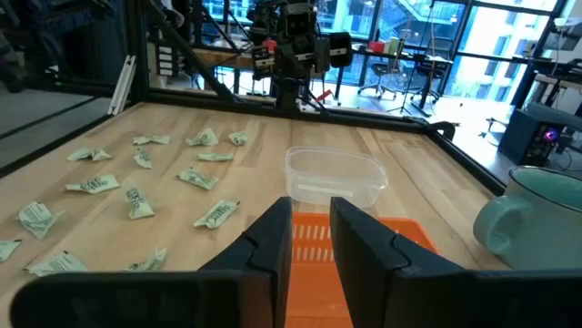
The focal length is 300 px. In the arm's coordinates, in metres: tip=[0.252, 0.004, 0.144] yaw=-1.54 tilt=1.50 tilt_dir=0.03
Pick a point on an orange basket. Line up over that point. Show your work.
Orange basket: pixel (316, 301)
Spot straight below the gripper: below the image
Error right in the image ≈ 0.024 m
Error up in the image ≈ 0.096 m
Image right, in the arm's axes = (cos(yaw), sin(yaw)) = (cos(-1.54), sin(-1.54)) = (0.031, -1.000)
Image up, in the arm's axes = (-sin(yaw), cos(yaw)) = (1.000, 0.031)
Move = error right × image right + error up × image up = 0.024 × (0.031, -1.000) + 0.096 × (1.000, 0.031) = (0.097, -0.021) m
New position = tip + move = (0.252, 0.004) + (0.097, -0.021) = (0.349, -0.017) m
Distance to move = √(0.097² + (-0.021)²) = 0.099 m
Lined up before moving (within 0.02 m)? 0.099 ≥ 0.02, so no
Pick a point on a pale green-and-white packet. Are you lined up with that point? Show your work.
Pale green-and-white packet: pixel (219, 213)
Spot straight below the gripper: below the image
Error right in the image ≈ -0.086 m
Error up in the image ≈ 0.210 m
Image right, in the arm's axes = (cos(yaw), sin(yaw)) = (cos(-1.54), sin(-1.54)) = (0.031, -1.000)
Image up, in the arm's axes = (-sin(yaw), cos(yaw)) = (1.000, 0.031)
Move = error right × image right + error up × image up = -0.086 × (0.031, -1.000) + 0.210 × (1.000, 0.031) = (0.207, 0.093) m
New position = tip + move = (0.252, 0.004) + (0.207, 0.093) = (0.459, 0.097) m
Distance to move = √(0.207² + 0.093²) = 0.227 m
Lined up (within 0.02 m)? 0.227 ≥ 0.02, so no
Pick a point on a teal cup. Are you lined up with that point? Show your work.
Teal cup: pixel (528, 222)
Spot straight below the gripper: below the image
Error right in the image ≈ 0.249 m
Error up in the image ≈ 0.165 m
Image right, in the arm's axes = (cos(yaw), sin(yaw)) = (cos(-1.54), sin(-1.54)) = (0.031, -1.000)
Image up, in the arm's axes = (-sin(yaw), cos(yaw)) = (1.000, 0.031)
Move = error right × image right + error up × image up = 0.249 × (0.031, -1.000) + 0.165 × (1.000, 0.031) = (0.173, -0.244) m
New position = tip + move = (0.252, 0.004) + (0.173, -0.244) = (0.425, -0.240) m
Distance to move = √(0.173² + (-0.244)²) = 0.299 m
Lined up (within 0.02 m)? 0.299 ≥ 0.02, so no
